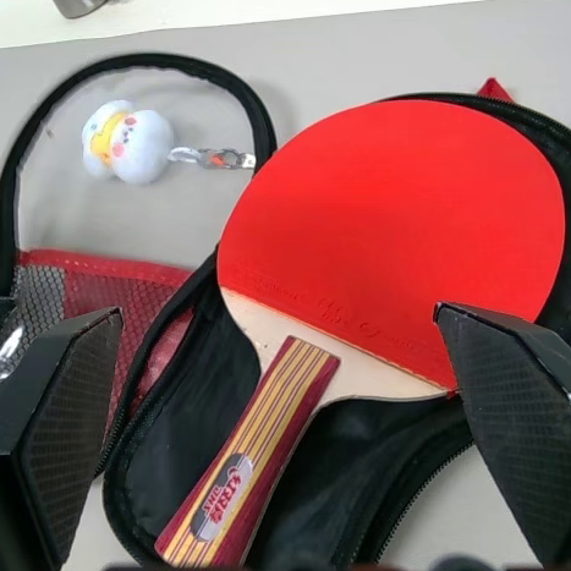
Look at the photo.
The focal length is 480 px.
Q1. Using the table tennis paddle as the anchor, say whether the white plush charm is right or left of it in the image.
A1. left

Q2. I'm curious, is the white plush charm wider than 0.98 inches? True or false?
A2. true

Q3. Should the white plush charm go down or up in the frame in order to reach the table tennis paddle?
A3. down

